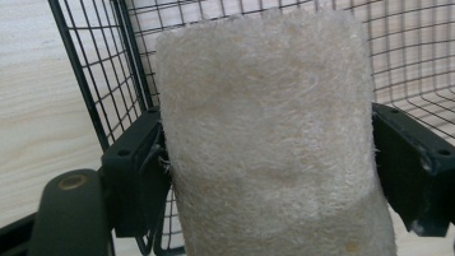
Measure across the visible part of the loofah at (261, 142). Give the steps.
Physical span ≈ 5.5 cm
Edges: (169, 155), (371, 127)
Span in pixels = √((371 − 169)² + (155 − 127)²) = 204 px
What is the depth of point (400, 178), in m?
0.076
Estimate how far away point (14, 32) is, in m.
0.156
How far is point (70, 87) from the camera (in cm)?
16.9
